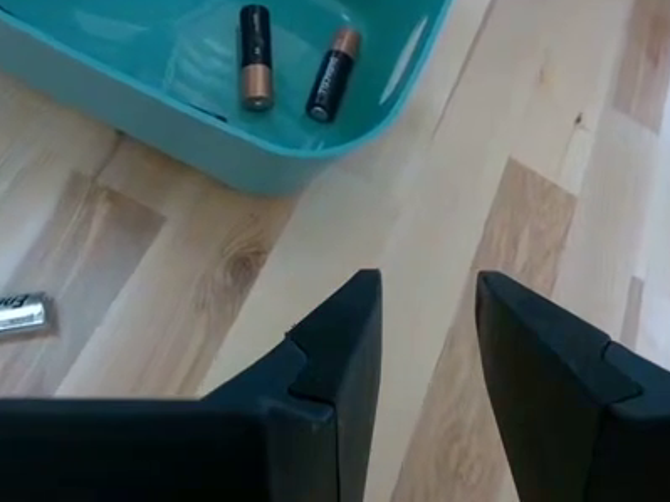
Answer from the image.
(1) aim check on the black copper-ended battery at [254, 20], tolerance 40 mm
Solution: No.
(2) Which way must you shift to be aligned with the teal tray at [116, 39]: left or right?
Solution: Left.
(3) Approach-axis distance from fingertips to the black copper-ended battery at [254, 20], please.
Solution: 164 mm.
(4) how far in front of the tool tip is the teal tray at [116, 39], along the approach
Solution: 147 mm.
(5) by how far is the teal tray at [116, 39] above or below the gripper axis in the wrist cam image
Solution: Up by 43 mm.
